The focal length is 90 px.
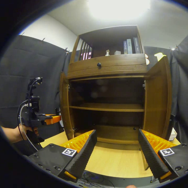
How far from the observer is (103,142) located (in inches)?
24.01

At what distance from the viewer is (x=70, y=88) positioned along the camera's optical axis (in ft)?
2.134

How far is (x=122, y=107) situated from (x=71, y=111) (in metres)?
0.402

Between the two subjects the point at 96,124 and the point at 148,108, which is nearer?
the point at 148,108

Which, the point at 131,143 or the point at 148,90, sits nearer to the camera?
the point at 148,90

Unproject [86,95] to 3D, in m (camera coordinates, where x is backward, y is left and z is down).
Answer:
(-0.898, 0.087, 0.017)

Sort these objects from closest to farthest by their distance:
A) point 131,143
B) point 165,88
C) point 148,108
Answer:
point 165,88
point 148,108
point 131,143

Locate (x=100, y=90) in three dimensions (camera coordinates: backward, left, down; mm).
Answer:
(-927, -70, -44)

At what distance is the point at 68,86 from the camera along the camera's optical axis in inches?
24.91

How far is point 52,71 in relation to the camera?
1.146 metres

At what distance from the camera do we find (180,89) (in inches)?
24.09

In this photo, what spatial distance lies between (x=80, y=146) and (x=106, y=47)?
3.450 feet

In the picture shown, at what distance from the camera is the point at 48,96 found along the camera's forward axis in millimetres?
1089

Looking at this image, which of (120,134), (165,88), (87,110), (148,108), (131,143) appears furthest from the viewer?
(87,110)

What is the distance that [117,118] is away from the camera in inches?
34.75

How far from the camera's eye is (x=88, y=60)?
543 mm

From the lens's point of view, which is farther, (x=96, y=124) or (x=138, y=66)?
(x=96, y=124)

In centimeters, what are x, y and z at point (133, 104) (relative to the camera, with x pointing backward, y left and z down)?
(-63.4, -32.3, 10.4)

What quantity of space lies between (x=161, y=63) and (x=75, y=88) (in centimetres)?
66.1

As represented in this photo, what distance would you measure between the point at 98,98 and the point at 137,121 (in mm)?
526

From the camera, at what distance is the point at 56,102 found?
1.178 meters

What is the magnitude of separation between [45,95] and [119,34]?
47.03 inches

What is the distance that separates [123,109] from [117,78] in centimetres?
22.7
